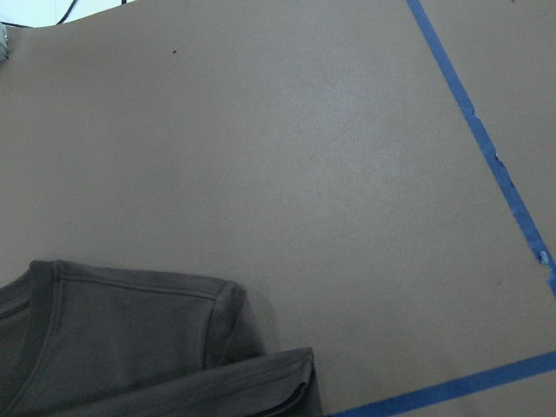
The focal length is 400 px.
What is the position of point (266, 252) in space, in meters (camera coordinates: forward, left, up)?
(0.294, 0.009, -0.033)

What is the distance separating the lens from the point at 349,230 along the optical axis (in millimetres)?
291

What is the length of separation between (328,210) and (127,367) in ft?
0.592

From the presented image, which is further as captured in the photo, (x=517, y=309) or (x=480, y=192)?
(x=480, y=192)

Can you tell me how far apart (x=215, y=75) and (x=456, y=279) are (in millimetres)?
255

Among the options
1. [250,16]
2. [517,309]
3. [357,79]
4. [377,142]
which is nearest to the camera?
[517,309]

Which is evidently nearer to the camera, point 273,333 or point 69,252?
point 273,333

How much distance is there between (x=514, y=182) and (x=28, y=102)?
419 mm

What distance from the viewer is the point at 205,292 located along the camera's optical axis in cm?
28.9

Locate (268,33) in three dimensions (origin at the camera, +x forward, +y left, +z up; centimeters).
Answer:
(36.3, 1.0, 15.7)

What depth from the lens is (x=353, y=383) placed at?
0.257 metres

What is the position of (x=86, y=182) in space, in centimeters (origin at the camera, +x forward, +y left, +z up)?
(33.5, 16.1, 2.1)

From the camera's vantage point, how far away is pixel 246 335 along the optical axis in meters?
0.275

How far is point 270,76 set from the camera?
1.137ft

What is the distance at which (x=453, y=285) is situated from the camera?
0.880 feet

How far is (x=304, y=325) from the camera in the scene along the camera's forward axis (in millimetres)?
273

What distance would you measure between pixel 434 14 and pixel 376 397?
0.309m

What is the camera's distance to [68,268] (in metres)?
0.310

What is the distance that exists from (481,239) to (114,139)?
0.301 m

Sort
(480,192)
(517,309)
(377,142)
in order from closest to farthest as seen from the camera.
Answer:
1. (517,309)
2. (480,192)
3. (377,142)

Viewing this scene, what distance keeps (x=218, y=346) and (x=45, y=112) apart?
26.6cm

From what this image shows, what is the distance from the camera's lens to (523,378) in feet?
0.802
